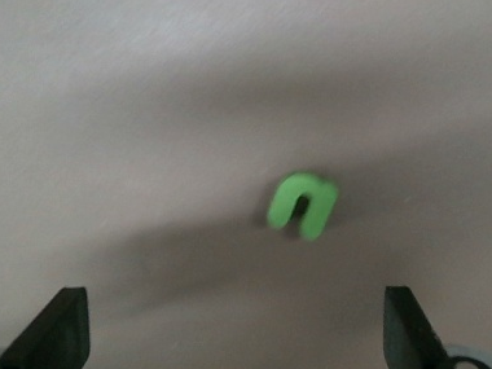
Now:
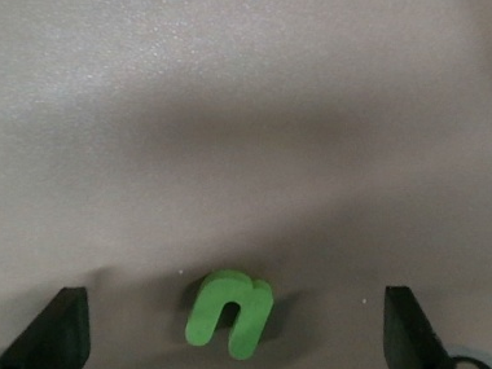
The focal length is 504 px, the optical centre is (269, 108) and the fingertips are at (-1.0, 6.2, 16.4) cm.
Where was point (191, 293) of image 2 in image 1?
[270, 189]
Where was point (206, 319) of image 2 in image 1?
[284, 206]
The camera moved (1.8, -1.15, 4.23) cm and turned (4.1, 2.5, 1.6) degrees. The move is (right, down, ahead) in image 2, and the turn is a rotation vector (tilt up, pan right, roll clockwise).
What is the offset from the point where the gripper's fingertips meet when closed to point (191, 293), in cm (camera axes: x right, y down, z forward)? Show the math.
Match in image 1: (270, 189)
Lens distortion: small
Without the rotation = (270, 189) rotated by (-4.1, -2.5, -1.6) degrees = (251, 227)
Shift in y = 227 − 293 = -66 px
Pixels from centre = 227 − 108 = 119 px
Depth = (focal length × move down − pixels from centre × move ahead) ÷ shift = (504 × (-1.15) − 119 × 4.23) ÷ (-66) = (-579.6 − 503.37) ÷ (-66) = -1082.97 ÷ (-66) = 16.4 cm
Right of the camera = (x − centre x) × depth ÷ focal length = (191 − 269) × 16.4 ÷ 504 = -2.5 cm
Down from the camera = (y − centre y) × depth ÷ focal length = (293 − 108) × 16.4 ÷ 504 = 6.0 cm
Offset = (right, down, depth) − fingertips = (-2.5, 6.0, 16.4) − (-1.0, 6.2, 16.4) = (-1.5, -0.2, 0.0) cm
Is that point where the fingertips would close? yes
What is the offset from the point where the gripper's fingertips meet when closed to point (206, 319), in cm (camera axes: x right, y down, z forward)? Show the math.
Match in image 1: (284, 206)
Lens distortion: small
Without the rotation = (284, 206) rotated by (-4.1, -2.5, -1.6) degrees = (265, 244)
Shift in y = 244 − 319 = -75 px
Pixels from centre = 244 − 108 = 136 px
Depth = (focal length × move down − pixels from centre × move ahead) ÷ shift = (504 × (-1.15) − 136 × 4.23) ÷ (-75) = (-579.6 − 575.28) ÷ (-75) = -1154.88 ÷ (-75) = 15.4 cm
Right of the camera = (x − centre x) × depth ÷ focal length = (206 − 269) × 15.4 ÷ 504 = -1.9 cm
Down from the camera = (y − centre y) × depth ÷ focal length = (319 − 108) × 15.4 ÷ 504 = 6.4 cm
Offset = (right, down, depth) − fingertips = (-1.9, 6.4, 15.4) − (-1.0, 6.2, 16.4) = (-0.9, 0.2, -1.0) cm
Is that point where the fingertips would close? yes
